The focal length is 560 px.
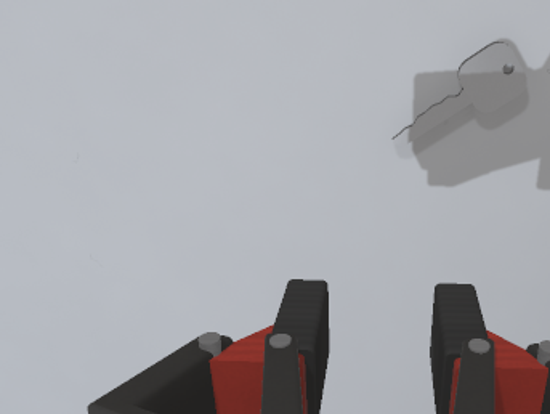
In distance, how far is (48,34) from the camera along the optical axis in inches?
8.69

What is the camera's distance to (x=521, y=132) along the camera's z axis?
19.8 centimetres

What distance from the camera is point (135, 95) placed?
0.224 metres

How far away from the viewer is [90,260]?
0.260 meters

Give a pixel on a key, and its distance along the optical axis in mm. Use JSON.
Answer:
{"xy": [477, 89], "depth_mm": 192}

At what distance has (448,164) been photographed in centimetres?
20.9

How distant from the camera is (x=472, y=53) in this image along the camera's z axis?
191 millimetres

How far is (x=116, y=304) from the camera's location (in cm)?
26.8
